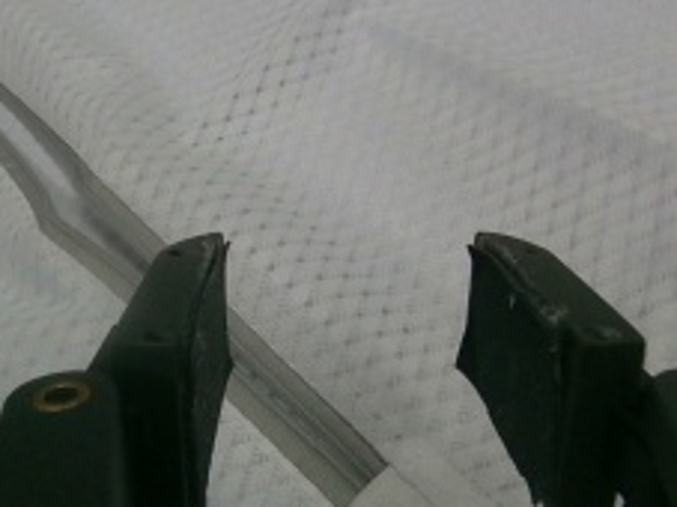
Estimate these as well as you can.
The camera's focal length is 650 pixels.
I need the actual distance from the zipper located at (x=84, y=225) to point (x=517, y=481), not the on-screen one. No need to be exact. 13 centimeters
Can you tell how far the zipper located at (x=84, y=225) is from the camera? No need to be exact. 19 centimeters
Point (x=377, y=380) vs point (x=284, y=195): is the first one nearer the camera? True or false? true
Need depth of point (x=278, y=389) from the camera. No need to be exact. 16 centimeters
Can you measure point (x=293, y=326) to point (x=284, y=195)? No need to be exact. 4 centimeters
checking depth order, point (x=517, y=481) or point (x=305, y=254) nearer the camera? point (x=517, y=481)
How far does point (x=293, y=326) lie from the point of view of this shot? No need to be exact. 16 centimeters
